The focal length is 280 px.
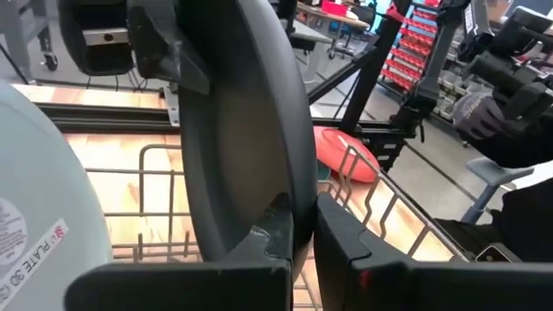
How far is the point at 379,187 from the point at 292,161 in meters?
0.555

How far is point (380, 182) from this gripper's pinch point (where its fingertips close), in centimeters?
55.0

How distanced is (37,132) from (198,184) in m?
0.131

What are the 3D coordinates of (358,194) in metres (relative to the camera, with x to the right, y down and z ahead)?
(0.157, 0.072, 0.556)

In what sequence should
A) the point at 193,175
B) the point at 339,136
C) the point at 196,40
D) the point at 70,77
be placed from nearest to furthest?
the point at 196,40 < the point at 193,175 < the point at 339,136 < the point at 70,77

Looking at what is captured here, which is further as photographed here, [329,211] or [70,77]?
[70,77]

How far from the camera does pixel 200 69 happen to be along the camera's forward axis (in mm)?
188

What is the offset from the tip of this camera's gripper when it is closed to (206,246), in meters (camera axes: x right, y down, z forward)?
(-0.066, 0.048, 0.103)

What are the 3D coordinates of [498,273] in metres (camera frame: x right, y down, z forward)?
(0.028, 0.015, 0.035)

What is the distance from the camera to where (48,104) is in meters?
0.513

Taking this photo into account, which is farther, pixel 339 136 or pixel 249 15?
pixel 339 136

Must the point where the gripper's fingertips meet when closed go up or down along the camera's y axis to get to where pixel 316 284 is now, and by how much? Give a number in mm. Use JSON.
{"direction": "down", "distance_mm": 144}

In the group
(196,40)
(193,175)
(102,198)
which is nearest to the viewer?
(196,40)

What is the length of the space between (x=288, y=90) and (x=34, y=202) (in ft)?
0.686

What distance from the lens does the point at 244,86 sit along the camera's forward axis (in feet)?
0.524

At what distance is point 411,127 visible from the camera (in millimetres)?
845

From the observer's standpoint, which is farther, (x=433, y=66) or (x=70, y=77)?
(x=70, y=77)

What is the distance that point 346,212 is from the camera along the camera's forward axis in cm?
8.6

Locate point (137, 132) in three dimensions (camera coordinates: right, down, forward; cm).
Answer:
(-26.9, -4.9, 53.1)

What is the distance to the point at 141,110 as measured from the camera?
0.580 m

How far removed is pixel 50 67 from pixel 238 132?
2.800m

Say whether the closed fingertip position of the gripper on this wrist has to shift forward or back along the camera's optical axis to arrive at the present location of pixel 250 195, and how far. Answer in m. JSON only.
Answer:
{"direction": "forward", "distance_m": 0.064}

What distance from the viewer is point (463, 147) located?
3.102 meters

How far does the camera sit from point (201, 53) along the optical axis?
19.0 centimetres

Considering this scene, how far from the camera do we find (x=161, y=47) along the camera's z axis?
0.197m

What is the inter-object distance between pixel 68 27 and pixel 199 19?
9.1cm

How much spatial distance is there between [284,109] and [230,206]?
0.124m
